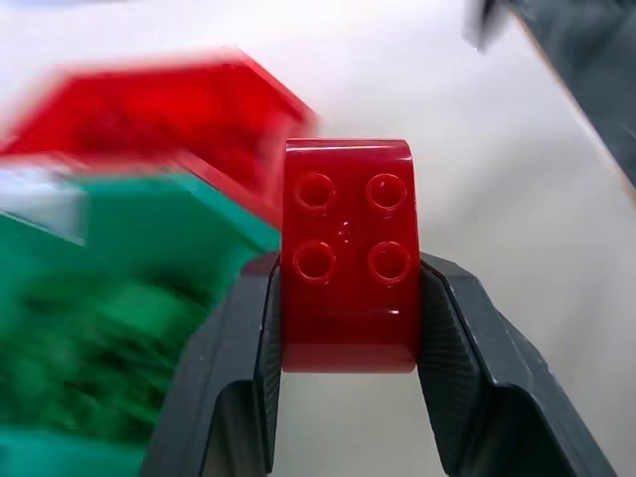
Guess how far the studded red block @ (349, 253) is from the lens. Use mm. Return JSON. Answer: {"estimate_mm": 84}
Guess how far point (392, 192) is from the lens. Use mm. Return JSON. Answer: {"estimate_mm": 87}
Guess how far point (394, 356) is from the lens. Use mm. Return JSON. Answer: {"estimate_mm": 82}
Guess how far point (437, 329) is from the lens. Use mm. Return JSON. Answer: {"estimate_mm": 72}
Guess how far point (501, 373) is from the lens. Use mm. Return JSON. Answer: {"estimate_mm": 57}
